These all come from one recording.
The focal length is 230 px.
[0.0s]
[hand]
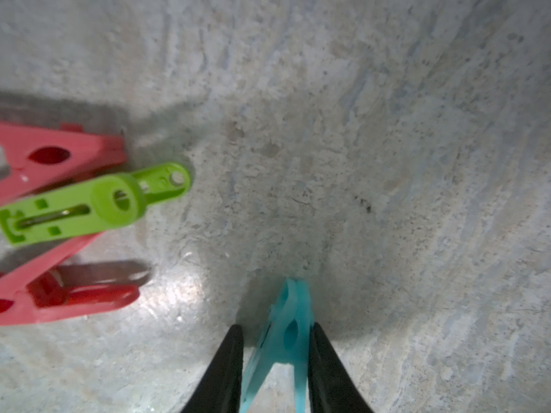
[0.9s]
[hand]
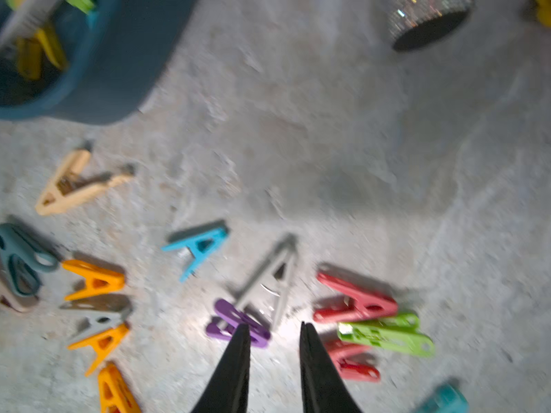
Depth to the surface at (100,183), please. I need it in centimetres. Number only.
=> 16.8
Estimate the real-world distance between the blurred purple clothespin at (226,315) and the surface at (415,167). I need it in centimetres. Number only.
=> 16.2
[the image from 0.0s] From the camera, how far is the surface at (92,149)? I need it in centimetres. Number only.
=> 6.5
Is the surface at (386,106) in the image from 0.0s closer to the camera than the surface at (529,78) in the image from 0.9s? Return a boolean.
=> true
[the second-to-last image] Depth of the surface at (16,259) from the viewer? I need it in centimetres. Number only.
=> 8.2
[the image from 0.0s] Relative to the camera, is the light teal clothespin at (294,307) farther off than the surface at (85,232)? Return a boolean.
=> true
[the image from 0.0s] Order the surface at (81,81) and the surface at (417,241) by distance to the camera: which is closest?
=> surface at (81,81)
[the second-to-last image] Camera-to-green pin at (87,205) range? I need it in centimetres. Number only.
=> 6.1
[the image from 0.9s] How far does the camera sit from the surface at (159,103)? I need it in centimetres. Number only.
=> 17.0
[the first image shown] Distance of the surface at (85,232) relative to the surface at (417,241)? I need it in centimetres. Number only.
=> 11.3
